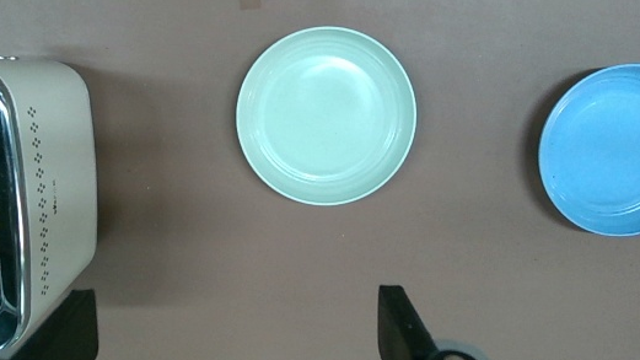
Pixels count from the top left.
hey, in this photo is the pale green plate at pixel (x=327, y=117) on the left or right side of the blue plate at pixel (x=603, y=151)?
Answer:
left
Is the pale green plate at pixel (x=327, y=117) less than 50 cm wide from edge to edge? Yes or no?
Answer:
yes
Horizontal direction for moving the blue plate at pixel (x=603, y=151) to the toaster at pixel (x=44, y=176)? (left/right)
Answer:
left
